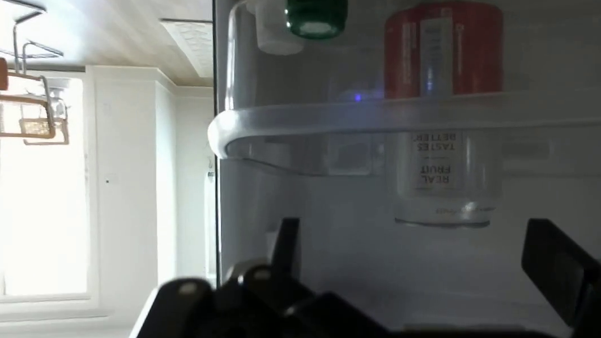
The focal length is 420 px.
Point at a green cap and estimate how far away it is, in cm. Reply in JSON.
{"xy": [315, 11], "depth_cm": 17.1}
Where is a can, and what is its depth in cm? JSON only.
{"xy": [444, 32], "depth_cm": 22.5}
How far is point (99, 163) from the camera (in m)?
3.734
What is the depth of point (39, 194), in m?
3.791
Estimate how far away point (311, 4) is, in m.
0.169
